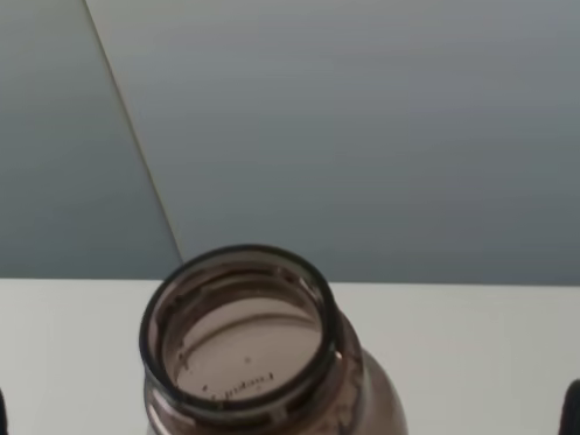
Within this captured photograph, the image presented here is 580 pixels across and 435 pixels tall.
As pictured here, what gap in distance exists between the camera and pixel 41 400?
1.202ft

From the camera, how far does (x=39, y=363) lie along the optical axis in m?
0.377

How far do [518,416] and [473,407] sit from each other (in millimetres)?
22

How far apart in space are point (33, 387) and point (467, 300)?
24.0 cm

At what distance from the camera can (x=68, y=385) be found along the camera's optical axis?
1.216ft

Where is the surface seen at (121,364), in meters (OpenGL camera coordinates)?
(-0.090, -0.078, -0.377)

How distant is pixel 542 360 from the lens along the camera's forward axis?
0.378 m

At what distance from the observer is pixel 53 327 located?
38.8cm

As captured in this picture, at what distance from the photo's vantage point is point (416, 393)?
0.372 m

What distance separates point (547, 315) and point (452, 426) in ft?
0.281

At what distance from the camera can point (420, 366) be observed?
38.1cm

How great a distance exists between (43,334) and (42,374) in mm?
23

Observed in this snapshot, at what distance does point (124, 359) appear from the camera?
1.240 feet

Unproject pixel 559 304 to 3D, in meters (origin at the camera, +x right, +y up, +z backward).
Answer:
(0.147, -0.048, -0.398)

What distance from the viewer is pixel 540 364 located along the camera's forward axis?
37.6 centimetres

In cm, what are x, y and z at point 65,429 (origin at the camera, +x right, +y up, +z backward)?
(-11.4, -10.8, -35.8)

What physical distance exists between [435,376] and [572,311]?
85 mm

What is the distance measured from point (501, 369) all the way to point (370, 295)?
0.262ft
